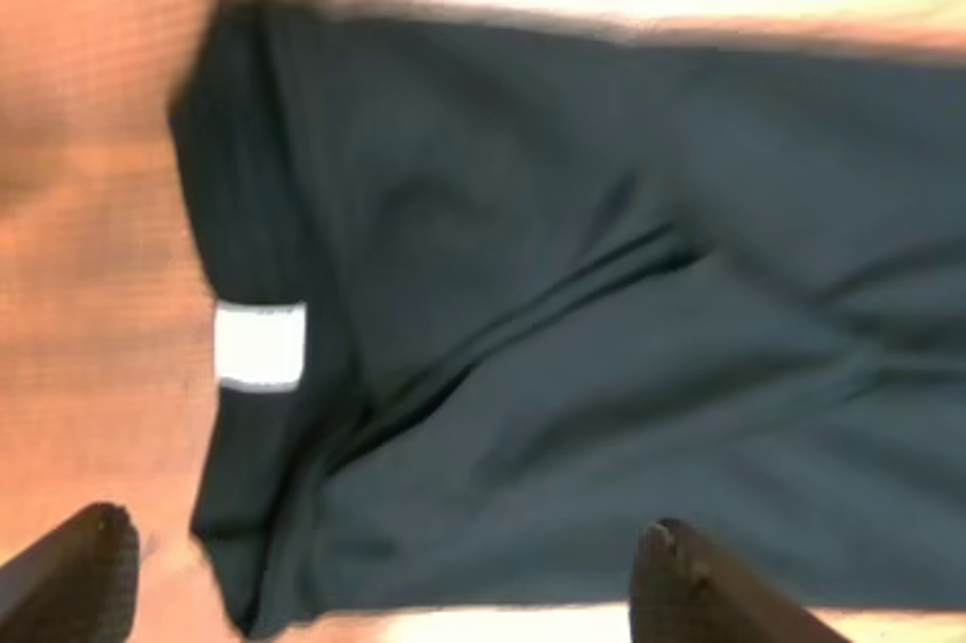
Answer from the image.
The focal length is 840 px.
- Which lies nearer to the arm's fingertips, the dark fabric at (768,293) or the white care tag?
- The white care tag.
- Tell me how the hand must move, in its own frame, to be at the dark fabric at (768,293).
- 14.1 cm to the right; 7.8 cm down; 20.2 cm forward.
